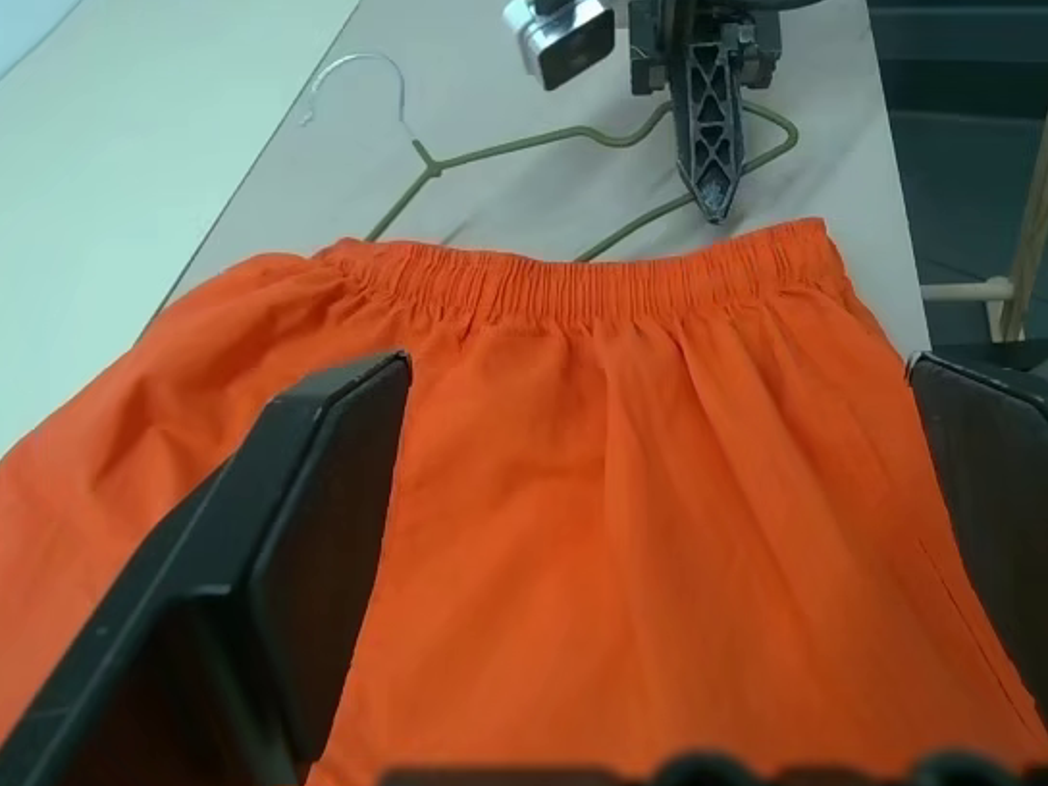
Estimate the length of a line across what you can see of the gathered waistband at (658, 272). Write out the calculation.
Physical size ≈ 20.3 cm
Edges: (364, 286), (843, 264)
Size in pixels = sqrt((843 - 364)^2 + (286 - 264)^2) = 480 px
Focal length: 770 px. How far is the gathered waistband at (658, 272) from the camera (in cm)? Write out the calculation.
Depth = focal length * physical size / size in pixels = 770 * 20.3 / 480 = 32.6 cm
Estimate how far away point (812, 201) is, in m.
0.350
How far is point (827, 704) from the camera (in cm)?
21.2
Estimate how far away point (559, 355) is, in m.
0.297
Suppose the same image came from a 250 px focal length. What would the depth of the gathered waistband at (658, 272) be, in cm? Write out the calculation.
Depth = focal length * physical size / size in pixels = 250 * 20.3 / 480 = 10.6 cm
